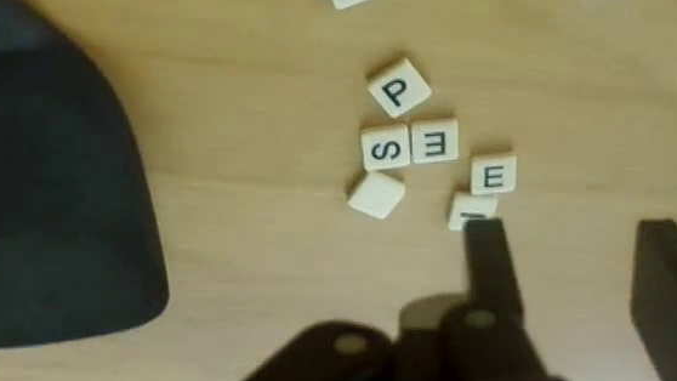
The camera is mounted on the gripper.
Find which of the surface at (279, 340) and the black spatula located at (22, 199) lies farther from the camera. surface at (279, 340)
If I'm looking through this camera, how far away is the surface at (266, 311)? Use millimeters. 413
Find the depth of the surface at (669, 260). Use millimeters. 147
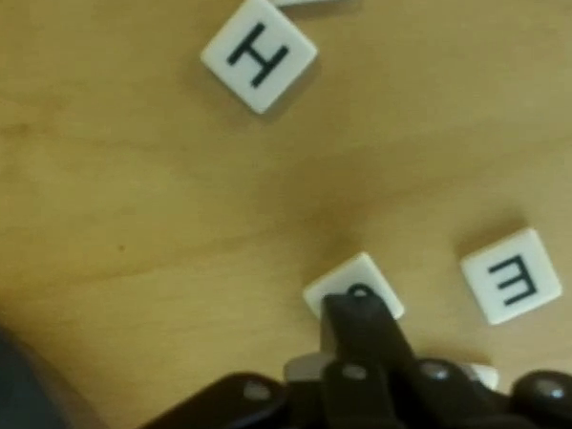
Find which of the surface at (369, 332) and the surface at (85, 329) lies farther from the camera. surface at (85, 329)
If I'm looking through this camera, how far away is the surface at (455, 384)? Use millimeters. 125
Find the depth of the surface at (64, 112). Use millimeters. 162
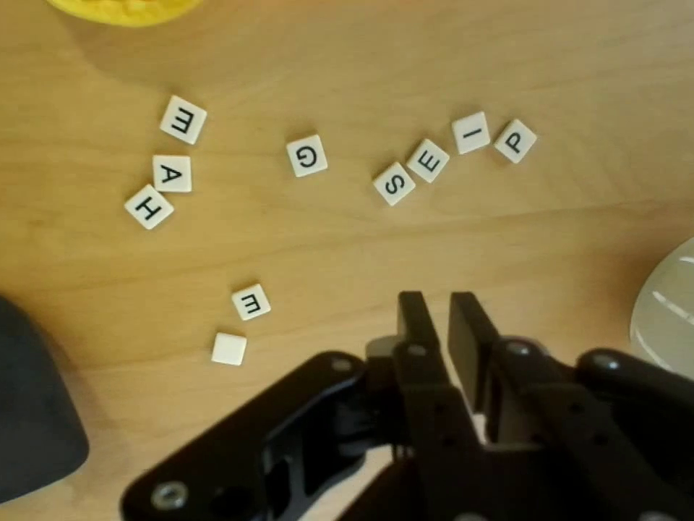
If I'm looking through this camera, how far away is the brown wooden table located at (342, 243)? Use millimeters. 315
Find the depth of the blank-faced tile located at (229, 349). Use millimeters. 325
